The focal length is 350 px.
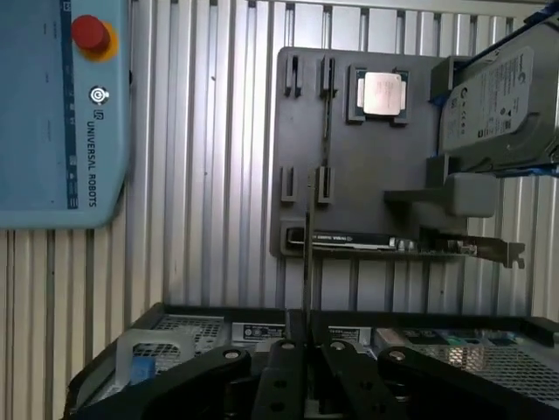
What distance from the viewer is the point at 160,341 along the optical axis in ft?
0.737

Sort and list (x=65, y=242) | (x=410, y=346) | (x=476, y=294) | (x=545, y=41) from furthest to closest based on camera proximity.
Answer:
(x=476, y=294) > (x=65, y=242) > (x=410, y=346) > (x=545, y=41)

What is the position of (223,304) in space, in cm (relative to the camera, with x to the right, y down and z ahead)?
(-5.9, 9.6, 36.4)

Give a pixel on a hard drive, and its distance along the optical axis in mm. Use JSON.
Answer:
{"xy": [499, 95], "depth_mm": 270}

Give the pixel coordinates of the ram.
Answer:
(307, 244)

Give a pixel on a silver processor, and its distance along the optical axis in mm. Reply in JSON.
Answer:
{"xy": [382, 92], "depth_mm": 344}

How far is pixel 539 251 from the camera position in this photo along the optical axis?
0.381 metres

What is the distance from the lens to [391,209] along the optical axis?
0.362m

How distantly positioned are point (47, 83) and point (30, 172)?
8.5 centimetres

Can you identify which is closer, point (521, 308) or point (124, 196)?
point (124, 196)

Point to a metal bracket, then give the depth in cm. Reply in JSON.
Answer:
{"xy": [509, 253], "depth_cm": 24.7}

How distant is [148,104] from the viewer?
1.161ft

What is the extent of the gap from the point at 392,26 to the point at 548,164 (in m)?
0.223

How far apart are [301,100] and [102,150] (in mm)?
200

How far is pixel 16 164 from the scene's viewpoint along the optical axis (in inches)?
12.60

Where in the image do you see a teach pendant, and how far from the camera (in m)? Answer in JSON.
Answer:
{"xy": [61, 105], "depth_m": 0.318}

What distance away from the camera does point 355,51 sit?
356 millimetres

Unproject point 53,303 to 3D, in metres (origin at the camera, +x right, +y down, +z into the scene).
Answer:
(-0.234, 0.093, 0.353)

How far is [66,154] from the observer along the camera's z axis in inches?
12.60

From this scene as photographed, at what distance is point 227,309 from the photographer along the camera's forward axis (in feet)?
1.161

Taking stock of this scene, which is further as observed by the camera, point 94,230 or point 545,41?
point 94,230
